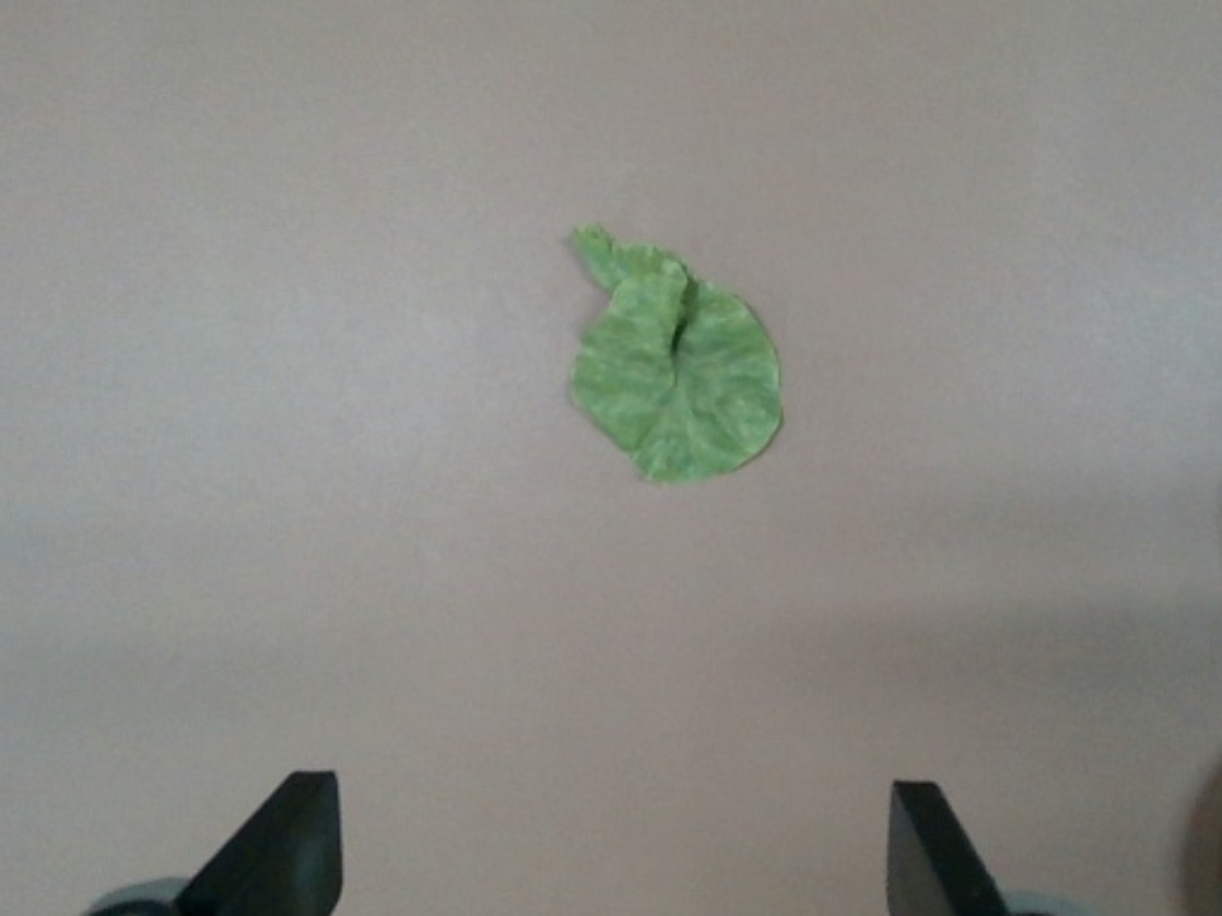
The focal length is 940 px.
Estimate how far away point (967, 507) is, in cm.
50.8
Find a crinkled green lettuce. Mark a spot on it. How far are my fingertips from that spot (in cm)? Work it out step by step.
Where the fingertips would meet: at (616, 826), depth ≈ 16.4 cm
Crinkled green lettuce: at (676, 377), depth ≈ 50.3 cm
Ahead = object depth − fingertip depth = 50.3 − 16.4 = 33.9 cm
Right of the fingertips ≈ 1.1 cm
Down from the fingertips ≈ -11.4 cm
Total distance = √(ahead² + right² + down²) = √(33.9² + 1.1² + (-11.4)²) = 35.8 cm
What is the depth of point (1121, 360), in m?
0.501
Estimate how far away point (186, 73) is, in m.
0.508
